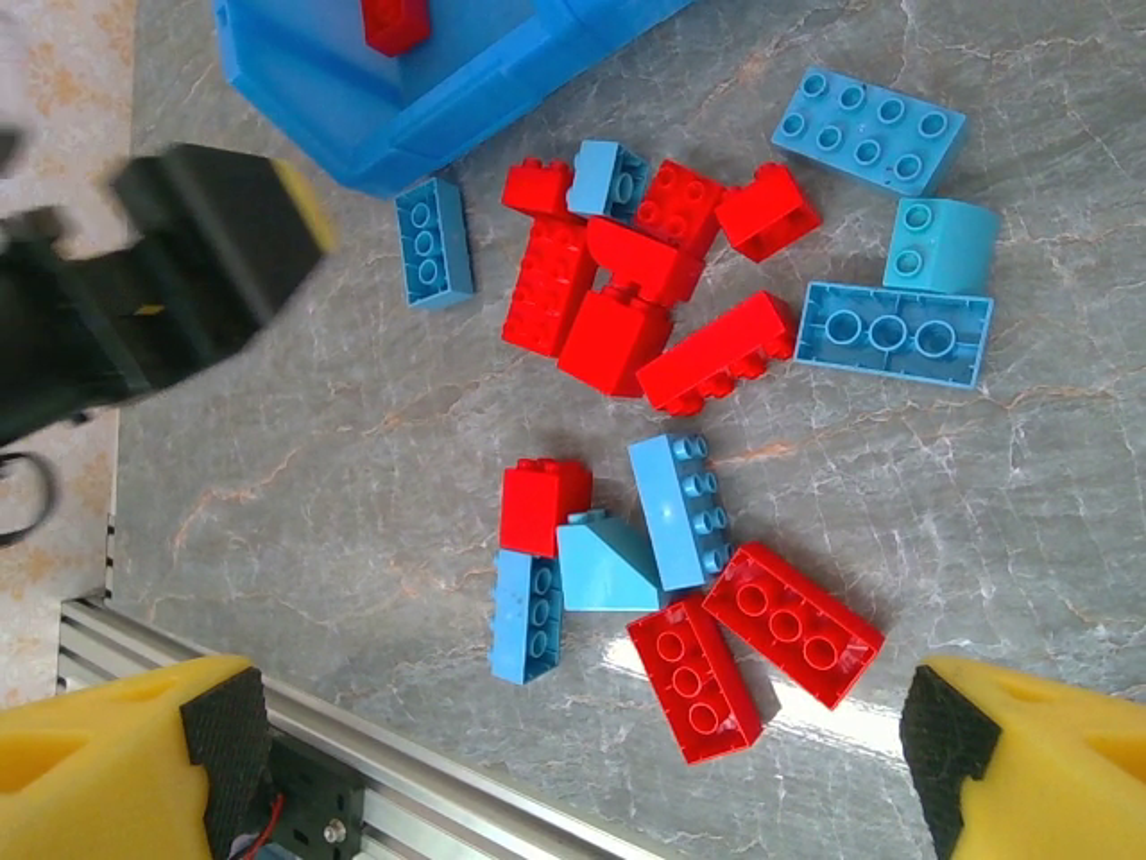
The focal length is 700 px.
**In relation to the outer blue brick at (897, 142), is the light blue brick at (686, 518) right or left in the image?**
left

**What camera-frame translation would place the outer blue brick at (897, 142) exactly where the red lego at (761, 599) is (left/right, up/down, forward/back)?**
left: 4.2 cm, down: 17.7 cm, forward: 3.3 cm

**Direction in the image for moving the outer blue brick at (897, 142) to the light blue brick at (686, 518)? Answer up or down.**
down

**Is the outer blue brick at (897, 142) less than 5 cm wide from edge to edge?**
yes

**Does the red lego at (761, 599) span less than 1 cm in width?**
no

